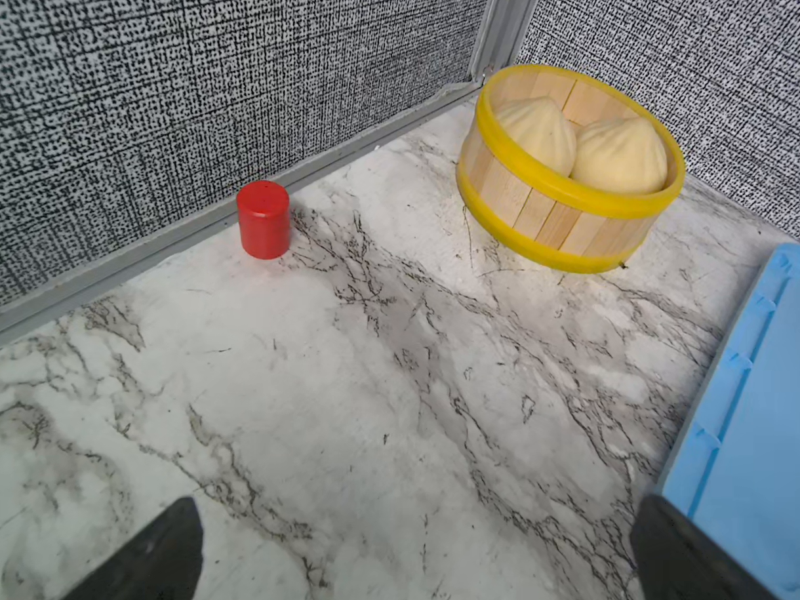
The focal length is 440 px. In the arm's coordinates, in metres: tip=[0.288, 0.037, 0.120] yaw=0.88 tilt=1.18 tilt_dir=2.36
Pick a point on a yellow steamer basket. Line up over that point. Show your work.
Yellow steamer basket: pixel (574, 226)
Spot straight below the gripper: (347, 597)
Error right in the image ≈ 0.131 m
Error up in the image ≈ 0.193 m
Image right, in the arm's axes = (cos(yaw), sin(yaw)) = (cos(0.88), sin(0.88)) = (0.637, 0.771)
Image up, in the arm's axes = (-sin(yaw), cos(yaw)) = (-0.771, 0.637)
Move = error right × image right + error up × image up = 0.131 × (0.637, 0.771) + 0.193 × (-0.771, 0.637) = (-0.065, 0.224) m
Target = tip + move = (0.288, 0.037) + (-0.065, 0.224) = (0.223, 0.261) m
Distance to move = √((-0.065)² + 0.224²) = 0.233 m
Lined up before the move (within 0.02 m)? 0.233 ≥ 0.02, so no
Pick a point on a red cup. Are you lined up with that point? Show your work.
Red cup: pixel (263, 202)
Spot straight below the gripper: (347, 597)
Error right in the image ≈ -0.069 m
Error up in the image ≈ 0.171 m
Image right, in the arm's axes = (cos(yaw), sin(yaw)) = (cos(0.88), sin(0.88)) = (0.637, 0.771)
Image up, in the arm's axes = (-sin(yaw), cos(yaw)) = (-0.771, 0.637)
Move = error right × image right + error up × image up = -0.069 × (0.637, 0.771) + 0.171 × (-0.771, 0.637) = (-0.176, 0.056) m
Target = tip + move = (0.288, 0.037) + (-0.176, 0.056) = (0.112, 0.093) m
Distance to move = √((-0.176)² + 0.056²) = 0.185 m
Lined up (within 0.02 m)? 0.185 ≥ 0.02, so no
